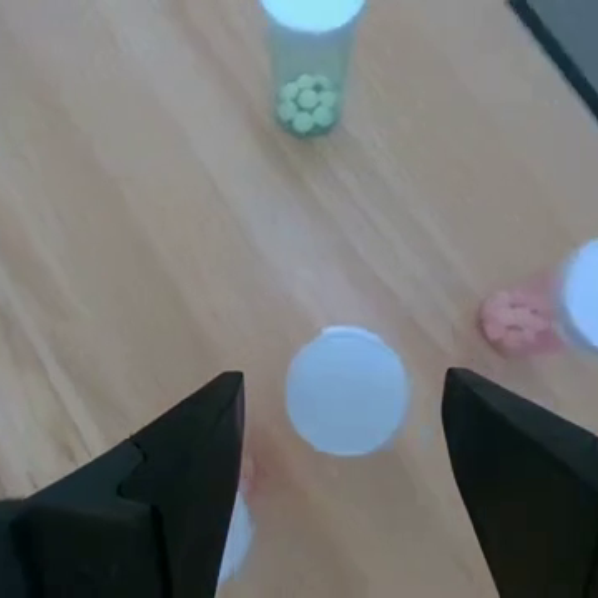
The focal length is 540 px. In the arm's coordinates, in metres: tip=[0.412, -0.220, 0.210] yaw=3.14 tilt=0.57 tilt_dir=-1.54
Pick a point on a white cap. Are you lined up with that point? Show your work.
White cap: pixel (348, 381)
Where the gripper would land: (345, 394)
Offset right in the image ≈ 0.000 m
Offset up in the image ≈ 0.003 m
Image right, in the arm's axes = (cos(yaw), sin(yaw)) = (cos(3.14), sin(3.14)) = (-1.000, 0.002)
Image up, in the arm's axes = (-sin(yaw), cos(yaw)) = (-0.002, -1.000)
Move = offset right · image right + offset up · image up = 0.000 · (-1.000, 0.002) + 0.003 · (-0.002, -1.000) = (0.000, -0.003) m
Goal = tip + move = (0.412, -0.220) + (0.000, -0.003) = (0.412, -0.223) m
Distance to move = √(0.000² + (-0.003)²) = 0.003 m
Lined up (within 0.02 m)? 0.003 < 0.02, so yes
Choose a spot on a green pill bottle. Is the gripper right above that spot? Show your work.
Green pill bottle: pixel (314, 68)
Where the gripper would land: (345, 394)
Offset right in the image ≈ -0.005 m
Offset up in the image ≈ 0.087 m
Image right, in the arm's axes = (cos(yaw), sin(yaw)) = (cos(3.14), sin(3.14)) = (-1.000, 0.002)
Image up, in the arm's axes = (-sin(yaw), cos(yaw)) = (-0.002, -1.000)
Move = offset right · image right + offset up · image up = -0.005 · (-1.000, 0.002) + 0.087 · (-0.002, -1.000) = (0.005, -0.087) m
Goal = tip + move = (0.412, -0.220) + (0.005, -0.087) = (0.417, -0.307) m
Distance to move = √(0.005² + (-0.087)²) = 0.087 m
Lined up (within 0.02 m)? 0.087 ≥ 0.02, so no
